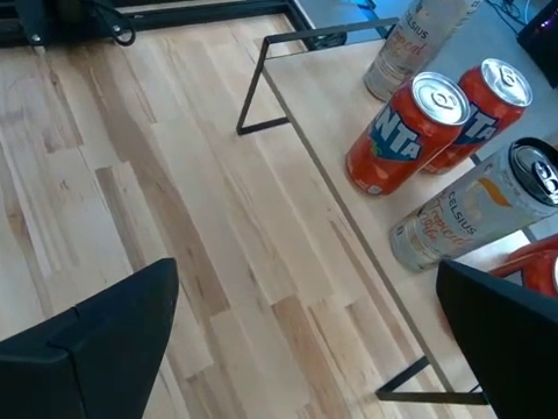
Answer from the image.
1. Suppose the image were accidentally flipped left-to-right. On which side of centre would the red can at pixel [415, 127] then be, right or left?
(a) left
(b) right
(a) left
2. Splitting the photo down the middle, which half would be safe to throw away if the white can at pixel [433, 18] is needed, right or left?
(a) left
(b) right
(a) left
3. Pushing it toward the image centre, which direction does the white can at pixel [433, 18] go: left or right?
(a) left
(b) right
(a) left
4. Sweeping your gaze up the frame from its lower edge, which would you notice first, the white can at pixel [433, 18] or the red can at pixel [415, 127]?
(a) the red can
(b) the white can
(a) the red can
